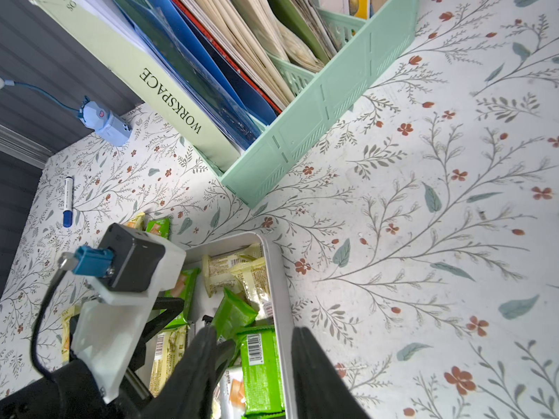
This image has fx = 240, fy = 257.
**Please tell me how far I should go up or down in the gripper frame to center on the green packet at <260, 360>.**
143 mm down

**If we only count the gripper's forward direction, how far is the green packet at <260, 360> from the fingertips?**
81 mm

